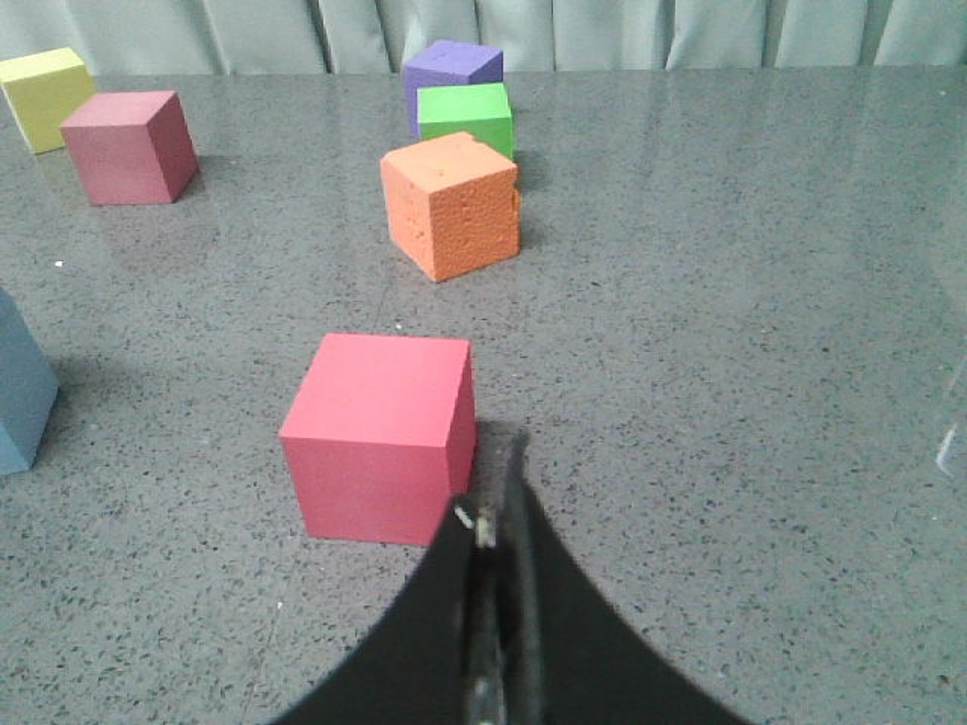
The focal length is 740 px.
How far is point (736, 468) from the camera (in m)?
0.325
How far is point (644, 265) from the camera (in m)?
0.452
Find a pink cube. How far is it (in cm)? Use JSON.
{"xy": [378, 434], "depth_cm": 26.7}
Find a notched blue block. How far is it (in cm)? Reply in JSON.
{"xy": [27, 384], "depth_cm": 35.2}
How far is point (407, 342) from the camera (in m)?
0.307
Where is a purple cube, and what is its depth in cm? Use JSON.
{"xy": [451, 61], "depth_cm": 57.4}
